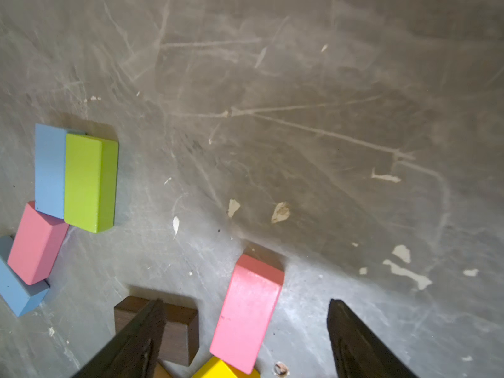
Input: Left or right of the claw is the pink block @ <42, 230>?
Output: left
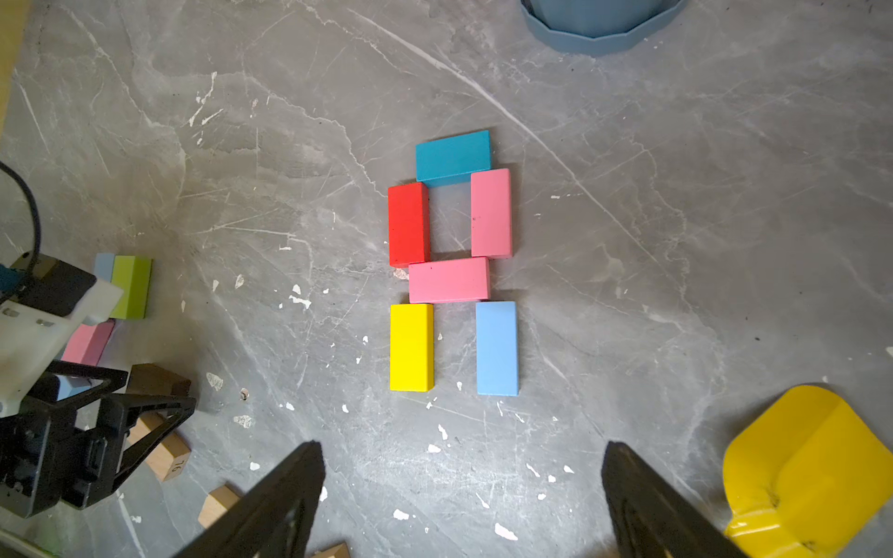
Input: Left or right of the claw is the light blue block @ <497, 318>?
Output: right
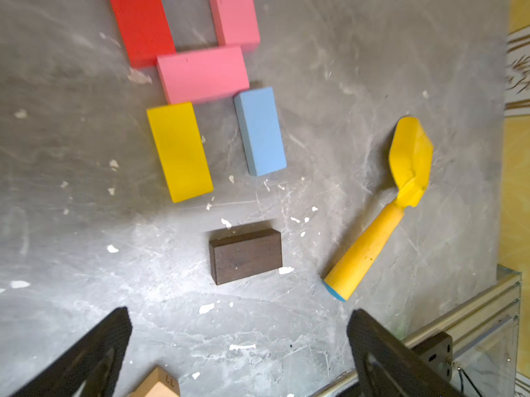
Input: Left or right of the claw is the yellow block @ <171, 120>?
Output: left
